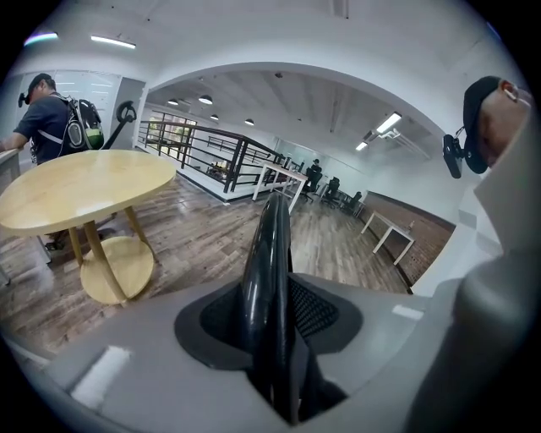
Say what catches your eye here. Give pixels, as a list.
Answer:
- backpack [75, 134]
- black railing [203, 156]

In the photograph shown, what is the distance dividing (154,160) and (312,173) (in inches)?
152.70

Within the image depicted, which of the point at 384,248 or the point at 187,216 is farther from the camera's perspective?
the point at 384,248

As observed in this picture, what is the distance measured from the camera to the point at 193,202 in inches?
61.44

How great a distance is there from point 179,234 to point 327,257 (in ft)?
5.701

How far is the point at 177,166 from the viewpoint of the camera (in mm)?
2279

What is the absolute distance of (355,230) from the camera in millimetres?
3257

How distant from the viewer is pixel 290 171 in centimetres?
218.9

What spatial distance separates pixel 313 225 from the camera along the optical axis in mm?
2391

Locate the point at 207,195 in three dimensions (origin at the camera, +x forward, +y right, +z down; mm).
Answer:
(1873, -926, -276)

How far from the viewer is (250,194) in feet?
8.059

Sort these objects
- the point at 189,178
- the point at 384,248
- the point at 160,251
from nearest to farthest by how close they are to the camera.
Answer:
the point at 160,251
the point at 189,178
the point at 384,248

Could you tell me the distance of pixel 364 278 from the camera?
54.08 inches

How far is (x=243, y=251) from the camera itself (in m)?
1.153

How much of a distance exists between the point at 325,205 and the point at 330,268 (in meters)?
3.870

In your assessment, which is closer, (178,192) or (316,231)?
(178,192)

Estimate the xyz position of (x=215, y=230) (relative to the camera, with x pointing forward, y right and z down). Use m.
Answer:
(1.267, -0.539, 0.177)

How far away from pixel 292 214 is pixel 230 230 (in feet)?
4.865
